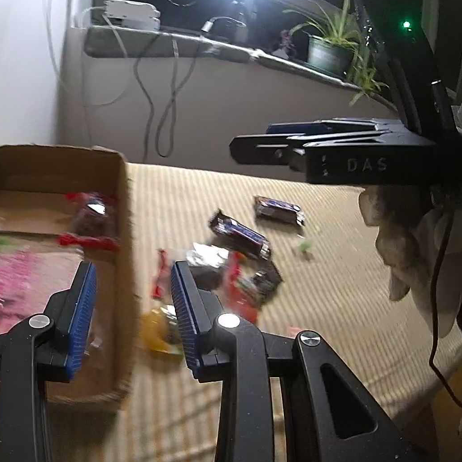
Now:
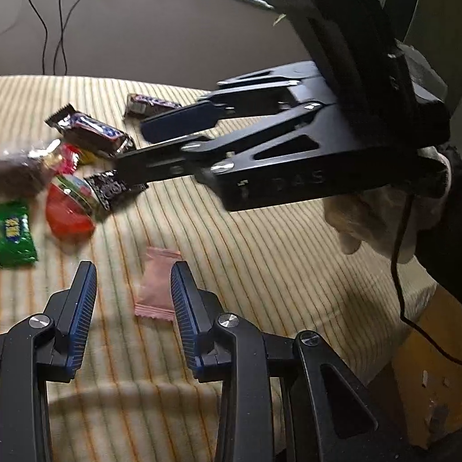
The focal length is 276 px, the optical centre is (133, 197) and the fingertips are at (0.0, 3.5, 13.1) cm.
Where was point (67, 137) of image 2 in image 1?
[225, 241]
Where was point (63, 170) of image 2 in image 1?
[235, 273]
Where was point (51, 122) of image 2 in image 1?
[211, 227]
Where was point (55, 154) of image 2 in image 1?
[228, 260]
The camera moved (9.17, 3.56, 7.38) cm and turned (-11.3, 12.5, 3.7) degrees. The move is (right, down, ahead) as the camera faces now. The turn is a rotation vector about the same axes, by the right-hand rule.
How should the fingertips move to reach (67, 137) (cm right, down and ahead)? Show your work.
In image 1: (225, 241)
Lens distortion: too large to triangulate
Estimated depth ≈ 23.2 cm
Right of the camera ≈ -5.7 cm
Down from the camera ≈ -5.2 cm
From the fingertips = (right, down, depth) - fingertips = (-5.7, -5.2, 23.2) - (0.0, 3.5, 13.1) = (-5.7, -8.7, 10.1) cm
Between the fingers? no
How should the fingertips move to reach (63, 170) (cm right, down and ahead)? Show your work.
In image 1: (235, 273)
Lens distortion: too large to triangulate
Estimated depth ≈ 19.0 cm
Right of the camera = (x - centre x) · depth / focal length = (63 - 133) · 19.0 / 276 = -4.8 cm
Down from the camera = (y - centre y) · depth / focal length = (170 - 197) · 19.0 / 276 = -1.9 cm
From the fingertips = (right, down, depth) - fingertips = (-4.8, -1.9, 19.0) - (0.0, 3.5, 13.1) = (-4.8, -5.4, 5.9) cm
Between the fingers? no
